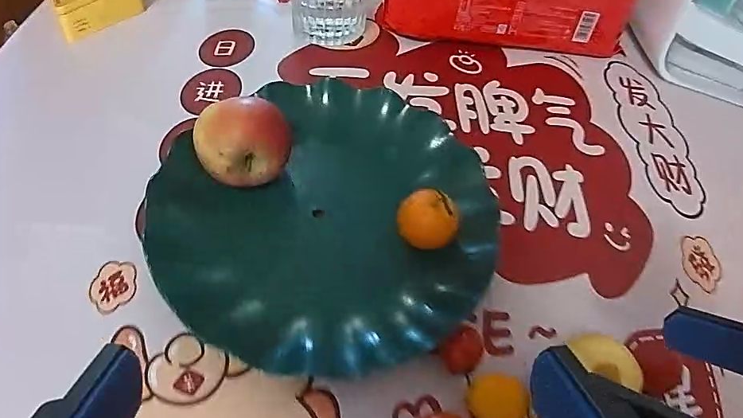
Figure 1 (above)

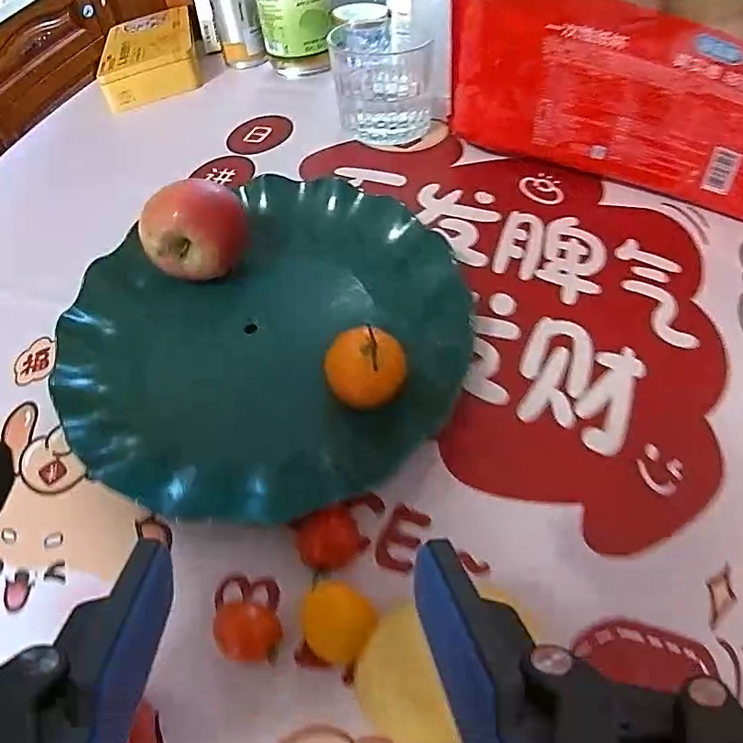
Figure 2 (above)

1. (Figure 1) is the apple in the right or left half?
left
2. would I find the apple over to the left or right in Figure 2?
left
